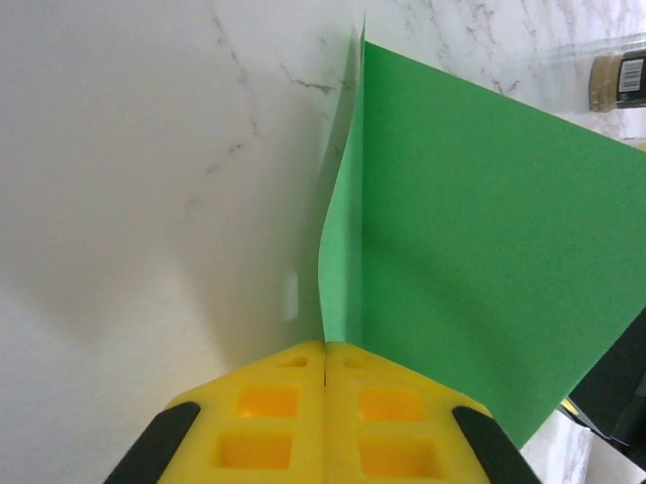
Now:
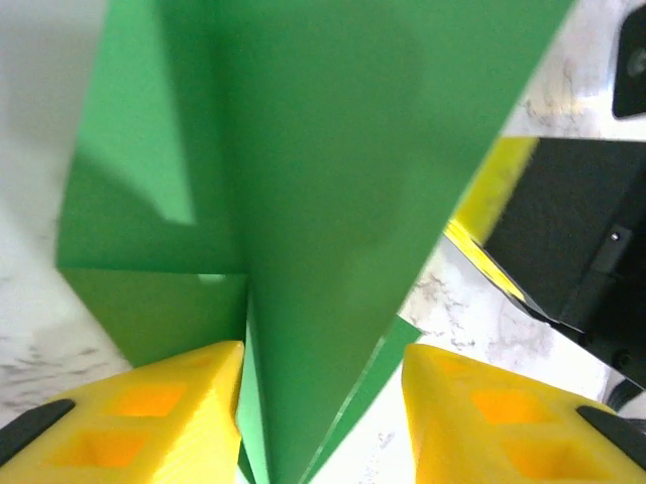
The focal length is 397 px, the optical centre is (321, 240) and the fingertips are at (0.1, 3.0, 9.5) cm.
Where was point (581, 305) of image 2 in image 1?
[627, 423]
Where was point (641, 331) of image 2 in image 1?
out of view
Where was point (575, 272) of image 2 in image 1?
[624, 398]
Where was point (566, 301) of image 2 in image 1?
[616, 422]
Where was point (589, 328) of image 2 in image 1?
[632, 442]
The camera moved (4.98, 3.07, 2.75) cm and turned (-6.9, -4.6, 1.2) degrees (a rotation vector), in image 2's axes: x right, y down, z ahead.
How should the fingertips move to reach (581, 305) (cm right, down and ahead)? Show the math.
Same point in image 1: (627, 423)
Lens distortion: small
Without the rotation = (627, 423) rotated by (6.9, 4.6, -1.2) degrees = (668, 371)
Shift in x = 668 − 581 = 87 px
Pixels from centre = 668 − 321 = 347 px
Depth = (focal length × move right − pixels from centre × move ahead) ÷ shift = (397 × 4.98 − 347 × 2.75) ÷ 87 = (1977.06 − 954.25) ÷ 87 = 1022.81 ÷ 87 = 11.8 cm
Right of the camera = (x − centre x) × depth ÷ focal length = (581 − 321) × 11.8 ÷ 397 = 7.7 cm
Down from the camera = (y − centre y) × depth ÷ focal length = (305 − 240) × 11.8 ÷ 397 = 1.9 cm
From the fingertips = (right, down, depth) − fingertips = (7.7, 1.9, 11.8) − (0.1, 3.0, 9.5) = (7.6, -1.1, 2.3) cm
Between the fingers? no
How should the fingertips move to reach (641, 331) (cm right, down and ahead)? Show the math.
Same point in image 1: out of view, so can't triangulate
Depth by eye ≈ 11.3 cm
Right of the camera = (x − centre x) × depth ÷ focal length = (641 − 321) × 11.3 ÷ 397 = 9.1 cm
Down from the camera = (y − centre y) × depth ÷ focal length = (331 − 240) × 11.3 ÷ 397 = 2.6 cm
From the fingertips = (right, down, depth) − fingertips = (9.1, 2.6, 11.3) − (0.1, 3.0, 9.5) = (9.0, -0.4, 1.8) cm
Between the fingers? no
